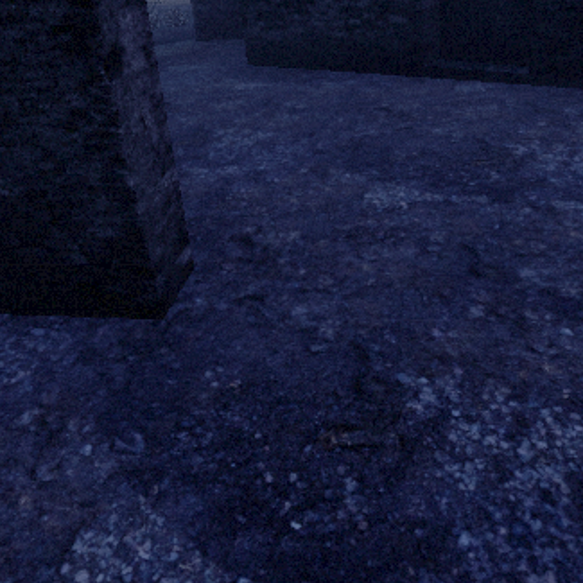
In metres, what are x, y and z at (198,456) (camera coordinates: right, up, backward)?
(-0.43, -0.72, -2.70)

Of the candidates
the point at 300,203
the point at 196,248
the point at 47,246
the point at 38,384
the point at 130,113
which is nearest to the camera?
the point at 130,113

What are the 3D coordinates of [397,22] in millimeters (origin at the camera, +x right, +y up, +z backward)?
(1457, 3730, -7552)

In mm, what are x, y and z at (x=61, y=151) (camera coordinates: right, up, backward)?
(-1274, 783, -3038)

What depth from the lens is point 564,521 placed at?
2.30m

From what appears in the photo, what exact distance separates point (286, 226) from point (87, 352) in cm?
180

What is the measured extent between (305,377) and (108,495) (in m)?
1.08

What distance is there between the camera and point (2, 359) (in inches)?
135

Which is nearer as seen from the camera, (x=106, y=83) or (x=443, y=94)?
(x=106, y=83)

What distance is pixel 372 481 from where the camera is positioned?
8.24ft

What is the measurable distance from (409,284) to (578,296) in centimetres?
93

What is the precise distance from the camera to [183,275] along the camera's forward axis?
12.8ft

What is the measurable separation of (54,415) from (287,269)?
170 centimetres

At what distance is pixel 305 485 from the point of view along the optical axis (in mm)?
2528

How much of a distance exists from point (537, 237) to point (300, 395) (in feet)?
6.88

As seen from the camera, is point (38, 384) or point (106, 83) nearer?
point (106, 83)

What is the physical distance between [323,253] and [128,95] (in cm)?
176

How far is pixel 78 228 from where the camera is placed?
3.32 meters

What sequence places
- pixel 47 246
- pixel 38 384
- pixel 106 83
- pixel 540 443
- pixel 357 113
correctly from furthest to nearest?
pixel 357 113, pixel 47 246, pixel 38 384, pixel 106 83, pixel 540 443

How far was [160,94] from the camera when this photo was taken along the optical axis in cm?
334

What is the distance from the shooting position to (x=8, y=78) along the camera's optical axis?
9.31 ft

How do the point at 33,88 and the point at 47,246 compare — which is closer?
the point at 33,88

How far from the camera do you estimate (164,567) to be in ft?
7.51
